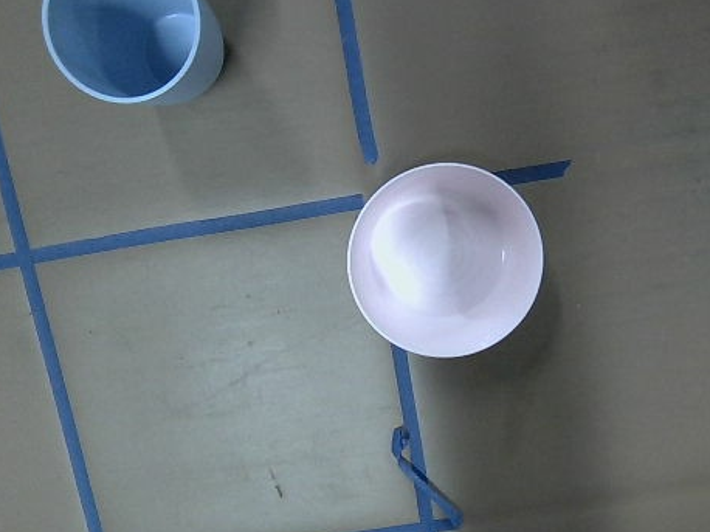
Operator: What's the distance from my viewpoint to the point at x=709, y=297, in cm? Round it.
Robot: 47 cm.
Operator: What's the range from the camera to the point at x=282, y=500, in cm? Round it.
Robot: 51 cm.
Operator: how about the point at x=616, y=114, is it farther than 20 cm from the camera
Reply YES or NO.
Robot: YES.
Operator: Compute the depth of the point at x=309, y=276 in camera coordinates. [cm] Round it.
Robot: 48 cm.
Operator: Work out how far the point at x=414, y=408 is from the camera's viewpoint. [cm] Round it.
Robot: 49 cm.
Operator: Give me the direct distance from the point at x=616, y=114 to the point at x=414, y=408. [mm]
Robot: 237 mm.
